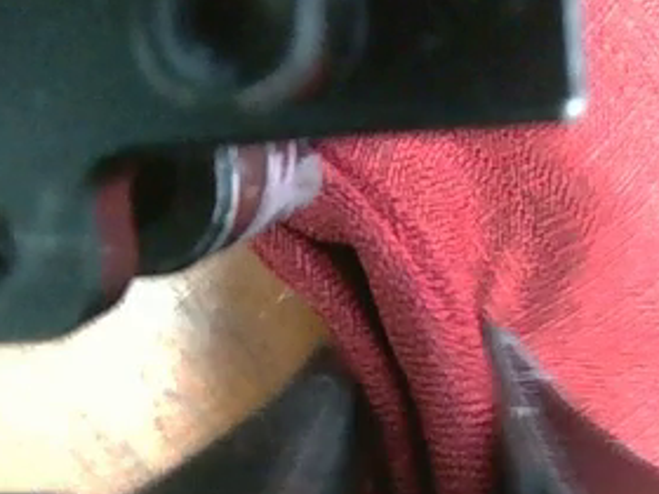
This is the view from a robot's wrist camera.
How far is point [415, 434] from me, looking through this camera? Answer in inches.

4.6 inches

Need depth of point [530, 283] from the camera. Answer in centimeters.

15.3 centimeters

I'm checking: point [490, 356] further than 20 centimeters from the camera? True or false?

False

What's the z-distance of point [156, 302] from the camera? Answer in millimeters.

152 millimeters

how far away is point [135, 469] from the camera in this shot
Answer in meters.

0.157 meters

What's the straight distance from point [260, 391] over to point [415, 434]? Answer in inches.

1.8 inches

